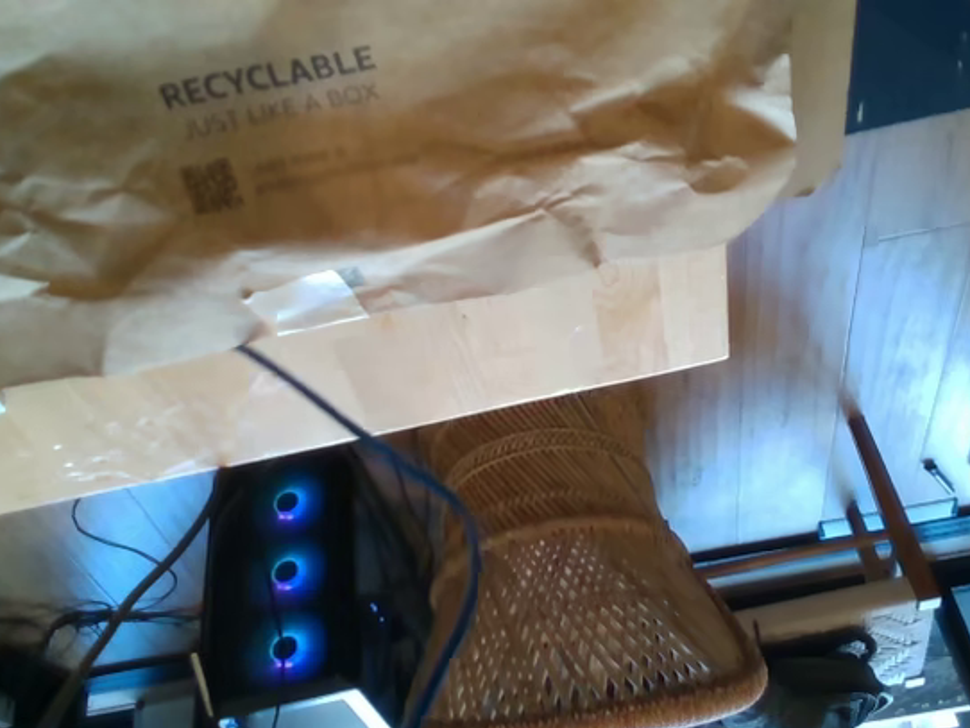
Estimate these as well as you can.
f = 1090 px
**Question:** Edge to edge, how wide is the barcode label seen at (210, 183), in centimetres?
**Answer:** Around 2.3 centimetres.

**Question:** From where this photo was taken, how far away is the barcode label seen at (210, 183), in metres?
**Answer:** Around 0.506 metres.

